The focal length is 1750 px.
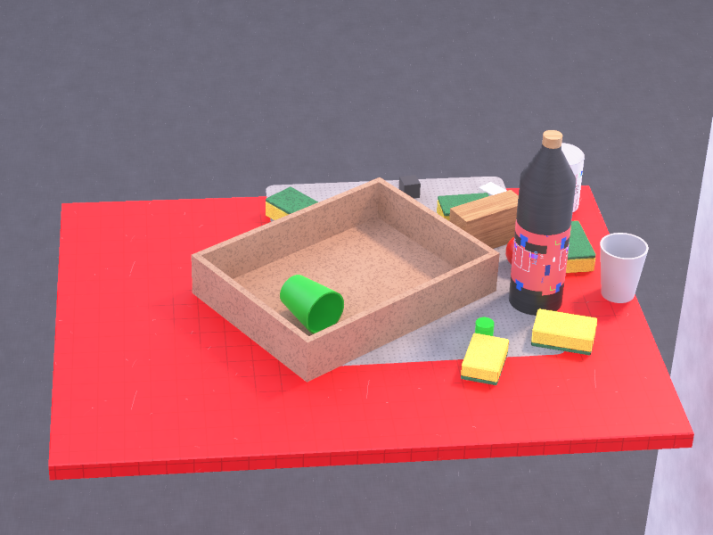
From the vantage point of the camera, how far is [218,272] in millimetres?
2783

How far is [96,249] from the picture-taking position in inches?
116.67

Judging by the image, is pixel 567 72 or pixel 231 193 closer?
pixel 231 193

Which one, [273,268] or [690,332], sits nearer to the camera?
[273,268]

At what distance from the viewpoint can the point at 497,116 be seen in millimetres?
5206

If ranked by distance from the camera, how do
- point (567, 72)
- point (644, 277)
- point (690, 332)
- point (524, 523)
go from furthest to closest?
1. point (567, 72)
2. point (644, 277)
3. point (524, 523)
4. point (690, 332)

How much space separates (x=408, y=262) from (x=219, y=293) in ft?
1.142

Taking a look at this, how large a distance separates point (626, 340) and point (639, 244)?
0.572 feet

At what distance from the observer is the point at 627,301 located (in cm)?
288.1

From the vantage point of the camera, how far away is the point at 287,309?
2828 mm

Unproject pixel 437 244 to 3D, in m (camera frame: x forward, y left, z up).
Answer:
(2.959, -0.136, 0.038)

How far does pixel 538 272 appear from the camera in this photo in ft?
9.164

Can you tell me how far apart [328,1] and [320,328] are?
319.7cm

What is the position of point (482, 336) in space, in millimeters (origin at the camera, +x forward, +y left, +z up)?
(2740, -197, -108)

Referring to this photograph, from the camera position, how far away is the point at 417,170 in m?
4.931

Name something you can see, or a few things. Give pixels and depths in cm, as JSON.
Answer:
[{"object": "cup", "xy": [312, 303], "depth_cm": 272.8}, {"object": "sponge", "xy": [485, 358], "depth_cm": 269.2}]

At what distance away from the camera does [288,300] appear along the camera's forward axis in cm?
277.2

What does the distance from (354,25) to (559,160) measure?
10.015ft
